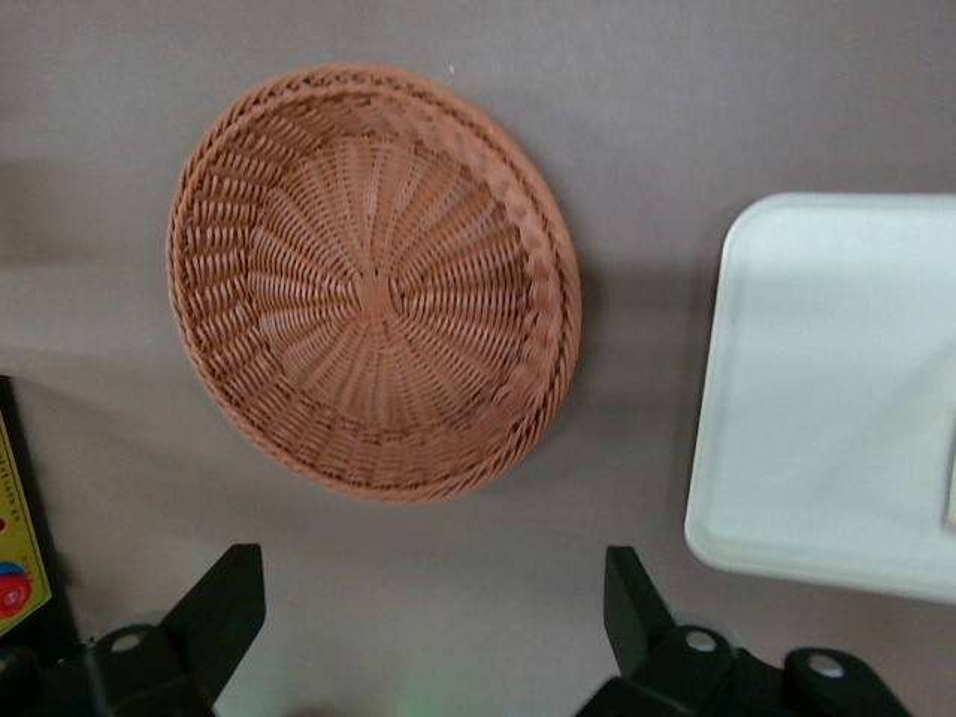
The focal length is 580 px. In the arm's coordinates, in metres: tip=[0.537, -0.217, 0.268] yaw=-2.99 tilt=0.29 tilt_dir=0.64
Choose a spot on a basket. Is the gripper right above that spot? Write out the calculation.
Basket: at (372, 283)
Going straight down, the gripper lands at: (547, 352)
Offset right in the picture ~ -0.131 m
Offset up in the picture ~ 0.033 m
Picture right, in the arm's axes = (cos(yaw), sin(yaw)) = (cos(-2.99), sin(-2.99)) = (-0.989, -0.151)
Picture up, in the arm's axes = (-sin(yaw), cos(yaw)) = (0.151, -0.989)
Move = offset right * picture right + offset up * picture up = -0.131 * (-0.989, -0.151) + 0.033 * (0.151, -0.989) = (0.135, -0.013) m
Target = tip + move = (0.537, -0.217) + (0.135, -0.013) = (0.672, -0.230) m
Length of the move = sqrt(0.135**2 + (-0.013)**2) = 0.136 m
Lined up (within 0.02 m)? 0.136 >= 0.02, so no
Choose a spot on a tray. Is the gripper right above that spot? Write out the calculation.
Tray: at (822, 389)
Going straight down, the gripper lands at: (547, 352)
Offset right in the picture ~ 0.175 m
Offset up in the picture ~ -0.030 m
Picture right, in the arm's axes = (cos(yaw), sin(yaw)) = (cos(-2.99), sin(-2.99)) = (-0.989, -0.151)
Picture up, in the arm's axes = (-sin(yaw), cos(yaw)) = (0.151, -0.989)
Move = offset right * picture right + offset up * picture up = 0.175 * (-0.989, -0.151) + (-0.030) * (0.151, -0.989) = (-0.178, 0.003) m
Target = tip + move = (0.537, -0.217) + (-0.178, 0.003) = (0.359, -0.214) m
Length of the move = sqrt((-0.178)**2 + 0.003**2) = 0.178 m
Lined up (within 0.02 m)? 0.178 >= 0.02, so no
